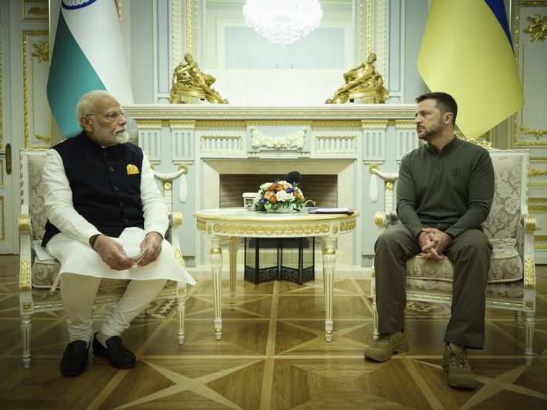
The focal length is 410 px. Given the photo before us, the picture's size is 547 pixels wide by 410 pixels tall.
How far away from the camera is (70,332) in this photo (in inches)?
72.7

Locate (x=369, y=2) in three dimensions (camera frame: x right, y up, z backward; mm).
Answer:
(965, 2031, -4121)

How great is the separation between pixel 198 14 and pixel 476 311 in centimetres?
379

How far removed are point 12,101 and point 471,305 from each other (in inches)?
202

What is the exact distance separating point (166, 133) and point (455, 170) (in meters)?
2.67

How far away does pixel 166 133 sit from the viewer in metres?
3.84

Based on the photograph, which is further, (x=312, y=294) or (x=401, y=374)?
(x=312, y=294)

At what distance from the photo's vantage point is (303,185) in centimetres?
461

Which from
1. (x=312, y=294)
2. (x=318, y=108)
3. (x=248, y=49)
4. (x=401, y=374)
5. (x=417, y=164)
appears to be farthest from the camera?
(x=248, y=49)

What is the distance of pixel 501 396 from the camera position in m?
1.56

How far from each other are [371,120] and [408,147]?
417 mm

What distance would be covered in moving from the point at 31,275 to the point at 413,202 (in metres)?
1.88

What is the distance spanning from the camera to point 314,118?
375 centimetres

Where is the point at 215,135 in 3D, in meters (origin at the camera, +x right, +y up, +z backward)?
(-0.54, 0.64, -3.84)

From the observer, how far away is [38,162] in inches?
87.9

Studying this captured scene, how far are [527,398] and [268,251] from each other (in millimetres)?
2655

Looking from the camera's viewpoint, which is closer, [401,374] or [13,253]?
[401,374]

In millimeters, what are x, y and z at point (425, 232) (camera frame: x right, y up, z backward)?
(712, -130, -1925)

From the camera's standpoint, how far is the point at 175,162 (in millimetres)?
3851

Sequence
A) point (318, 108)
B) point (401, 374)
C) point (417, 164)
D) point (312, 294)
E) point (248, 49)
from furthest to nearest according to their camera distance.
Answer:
point (248, 49), point (318, 108), point (312, 294), point (417, 164), point (401, 374)

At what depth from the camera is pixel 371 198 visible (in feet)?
12.5

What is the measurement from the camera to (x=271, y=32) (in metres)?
4.06

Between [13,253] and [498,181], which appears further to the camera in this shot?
[13,253]
